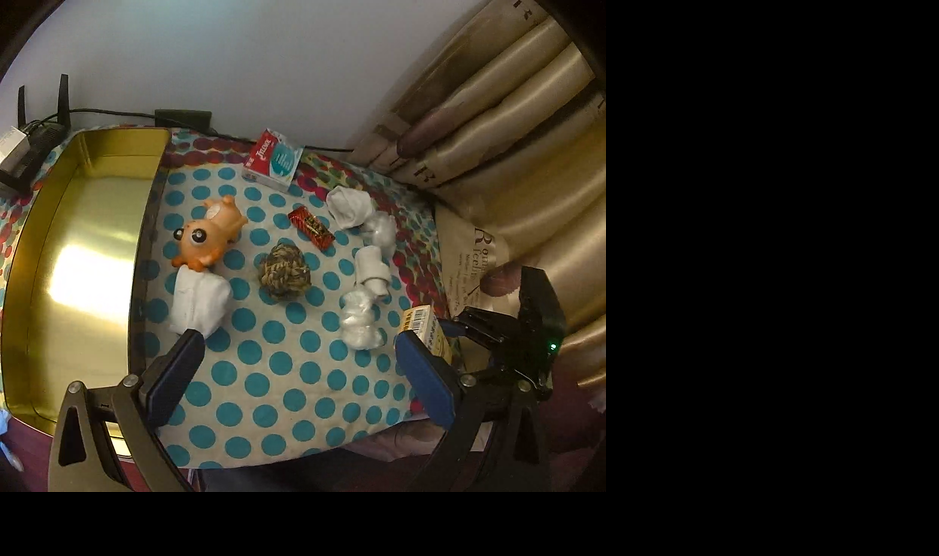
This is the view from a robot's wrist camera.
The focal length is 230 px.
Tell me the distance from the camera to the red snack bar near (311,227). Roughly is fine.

282 millimeters from the camera.

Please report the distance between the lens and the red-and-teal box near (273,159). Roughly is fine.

304 millimeters or so.

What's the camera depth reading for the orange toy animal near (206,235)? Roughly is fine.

The camera is 191 millimeters from the orange toy animal near (206,235).

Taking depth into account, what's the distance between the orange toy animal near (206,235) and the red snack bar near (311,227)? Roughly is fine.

Roughly 133 millimeters in a straight line.

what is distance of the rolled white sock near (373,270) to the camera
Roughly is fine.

Its depth is about 268 millimeters.

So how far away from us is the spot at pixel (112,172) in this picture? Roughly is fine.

Somewhere near 215 millimeters.

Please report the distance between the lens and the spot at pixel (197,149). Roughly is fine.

Approximately 290 millimeters.

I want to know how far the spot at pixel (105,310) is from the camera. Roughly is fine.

That's 159 millimeters.

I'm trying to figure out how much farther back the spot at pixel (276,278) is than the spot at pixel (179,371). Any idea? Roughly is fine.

by 125 millimeters

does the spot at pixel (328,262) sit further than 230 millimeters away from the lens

Yes.

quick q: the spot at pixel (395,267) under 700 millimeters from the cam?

Yes.

